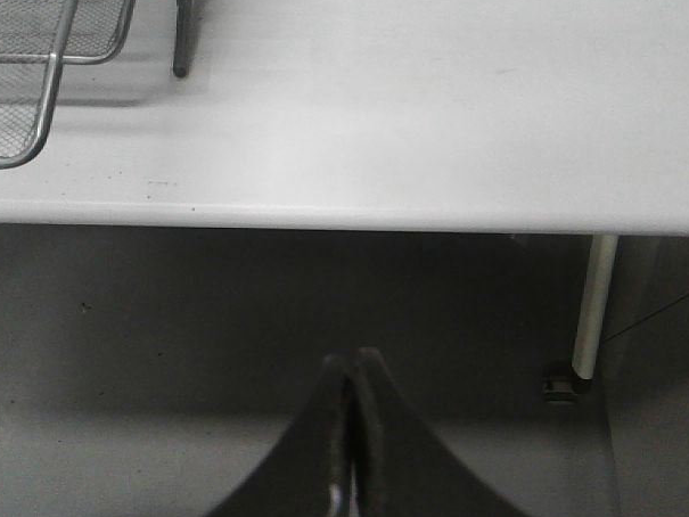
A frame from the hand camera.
How far do you reckon the spot at (432, 152) is from the spot at (257, 293)? [centimeters] Digits only.

81.5

Estimate how far from the lens the spot at (188, 301) is. [centimeters] Digits only.

115.5

Find the depth of the spot at (664, 305). [centimeters] Digits only.

76.9

distance from the spot at (137, 464) to the spot at (371, 123)? [centimeters] Digits only.

89.4

Kindly provide the distance between the spot at (188, 301) and the spot at (664, 305). [centimeters] Digits only.

84.8

Given the spot at (346, 25) and the spot at (137, 464), return the one farther from the camera.

spot at (137, 464)

